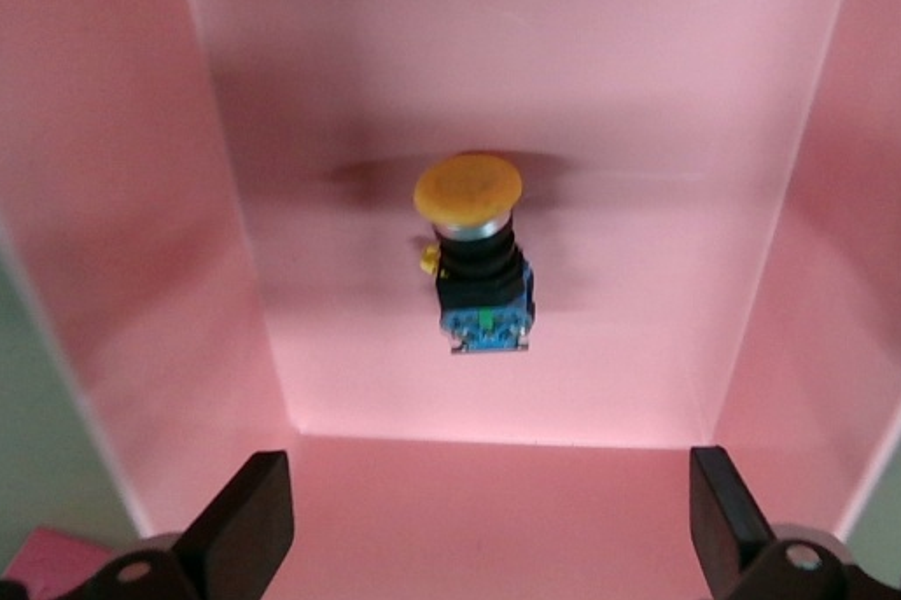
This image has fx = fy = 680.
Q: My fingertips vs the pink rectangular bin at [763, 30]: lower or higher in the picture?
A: lower
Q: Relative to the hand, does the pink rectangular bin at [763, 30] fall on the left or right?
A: right
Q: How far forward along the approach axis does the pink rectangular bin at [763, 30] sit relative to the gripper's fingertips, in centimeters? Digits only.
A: 7.9
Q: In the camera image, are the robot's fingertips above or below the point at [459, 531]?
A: above
